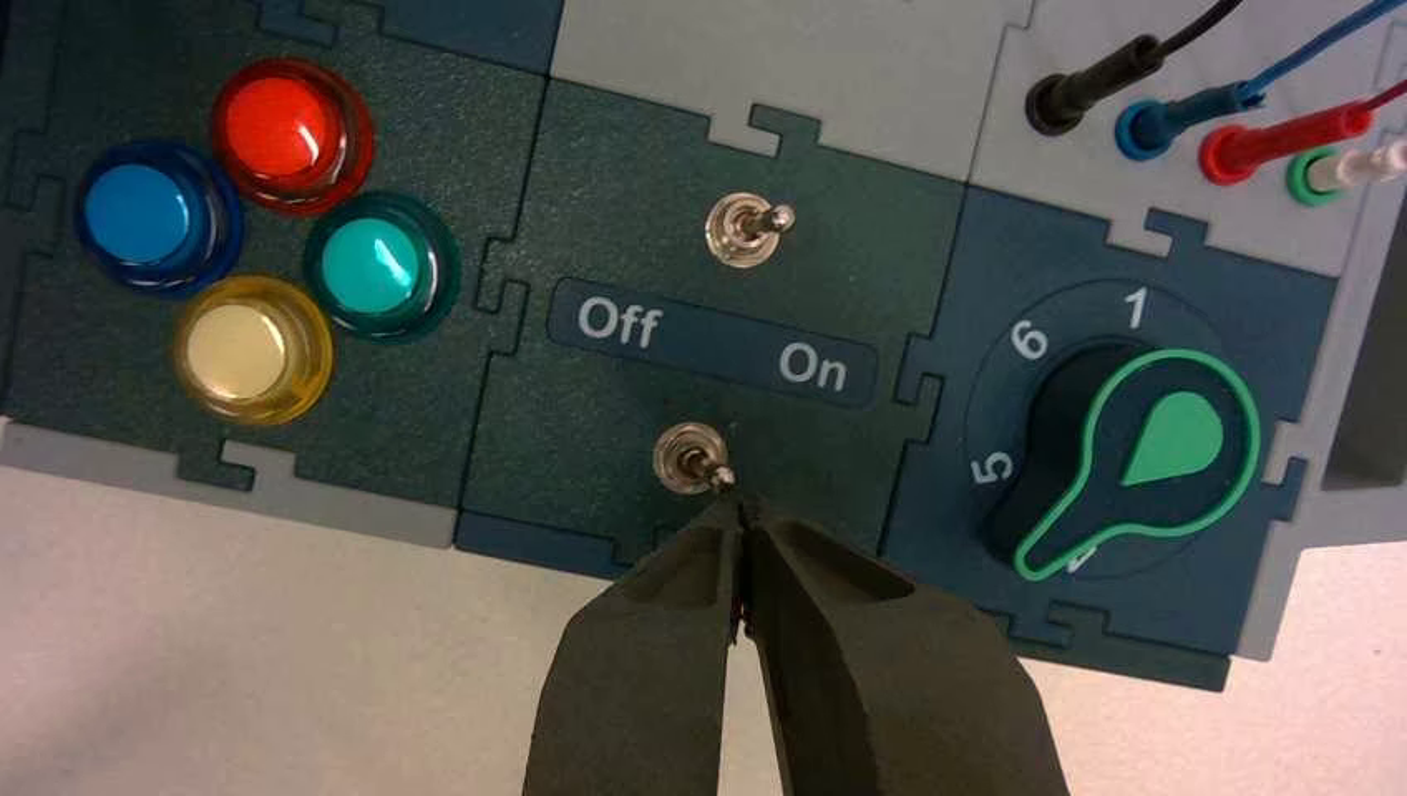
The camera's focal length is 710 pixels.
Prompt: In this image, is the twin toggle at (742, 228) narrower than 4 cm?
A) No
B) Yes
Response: B

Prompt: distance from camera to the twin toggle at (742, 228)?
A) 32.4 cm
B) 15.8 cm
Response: B

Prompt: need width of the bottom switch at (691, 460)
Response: 1.7 cm

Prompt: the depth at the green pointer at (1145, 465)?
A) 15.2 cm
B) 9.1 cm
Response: A

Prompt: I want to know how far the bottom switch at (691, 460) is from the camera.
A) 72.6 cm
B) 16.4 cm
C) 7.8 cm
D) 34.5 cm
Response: B

